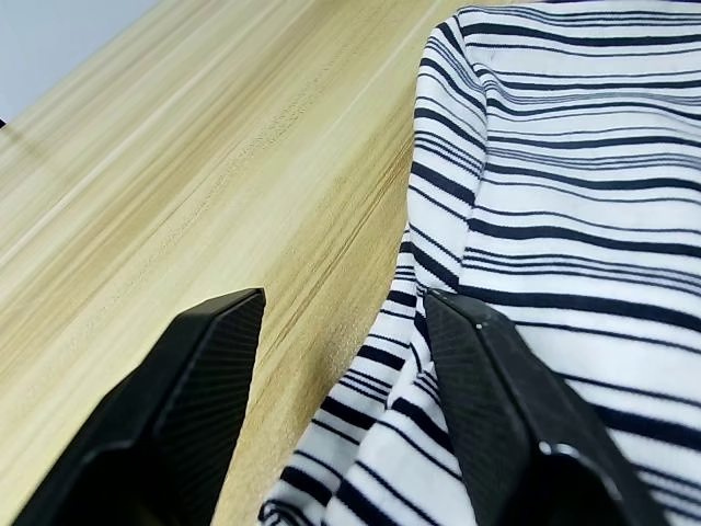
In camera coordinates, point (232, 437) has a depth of 7.4 cm.
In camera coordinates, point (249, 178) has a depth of 17.8 cm.
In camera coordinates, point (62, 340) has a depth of 16.0 cm.
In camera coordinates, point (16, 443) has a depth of 13.4 cm.
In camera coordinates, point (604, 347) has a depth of 8.1 cm.
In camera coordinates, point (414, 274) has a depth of 11.2 cm.
